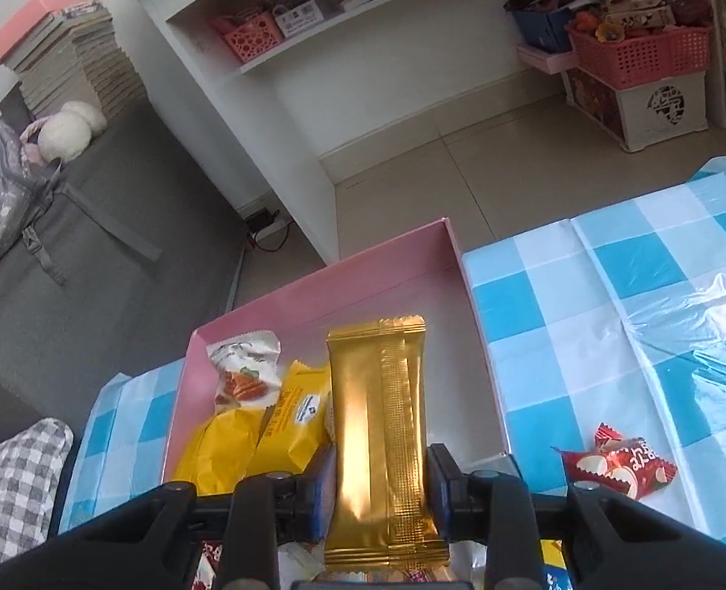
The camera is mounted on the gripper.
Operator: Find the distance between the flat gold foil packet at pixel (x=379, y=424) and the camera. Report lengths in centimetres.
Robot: 13.3
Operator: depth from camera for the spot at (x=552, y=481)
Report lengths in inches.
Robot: 8.7
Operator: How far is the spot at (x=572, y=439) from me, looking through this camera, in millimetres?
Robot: 231
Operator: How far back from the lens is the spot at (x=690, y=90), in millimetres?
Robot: 735
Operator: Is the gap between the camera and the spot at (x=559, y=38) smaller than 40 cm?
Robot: no
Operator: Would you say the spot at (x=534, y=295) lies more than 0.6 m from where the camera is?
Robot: no
